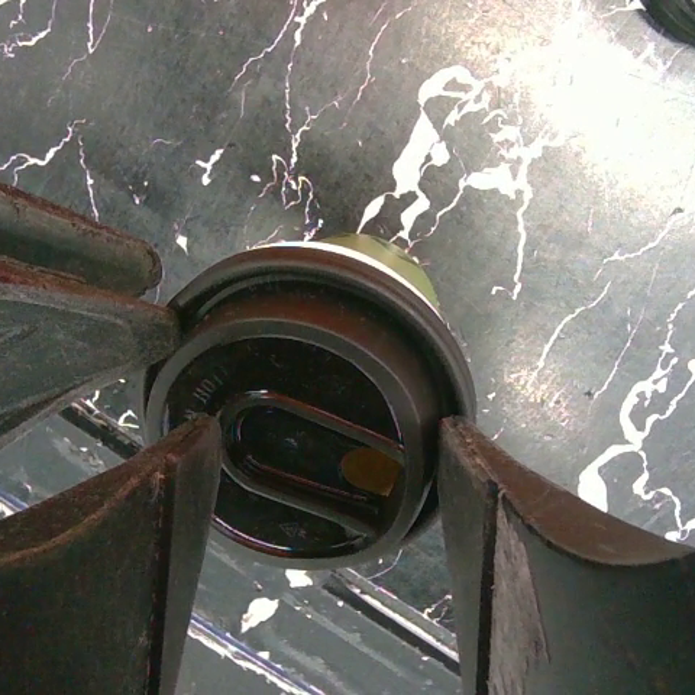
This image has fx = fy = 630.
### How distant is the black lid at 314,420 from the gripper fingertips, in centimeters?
0.5 cm

